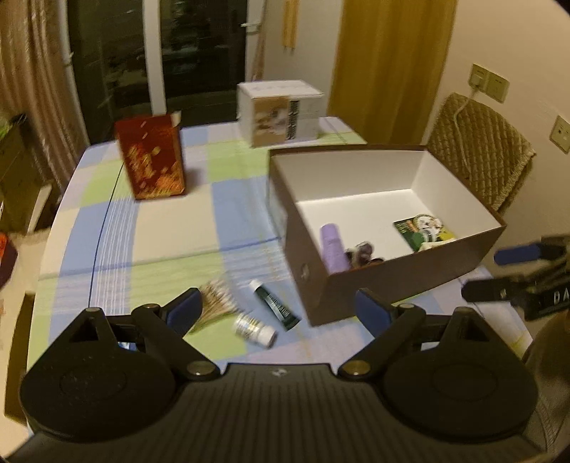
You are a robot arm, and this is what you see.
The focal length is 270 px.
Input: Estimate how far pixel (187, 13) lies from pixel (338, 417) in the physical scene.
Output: 181.2 centimetres
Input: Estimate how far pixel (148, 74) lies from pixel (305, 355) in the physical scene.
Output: 174.3 centimetres
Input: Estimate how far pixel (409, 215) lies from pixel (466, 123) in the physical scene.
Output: 58.1 centimetres
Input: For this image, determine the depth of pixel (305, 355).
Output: 29.5 centimetres
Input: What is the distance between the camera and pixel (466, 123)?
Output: 72.1 centimetres
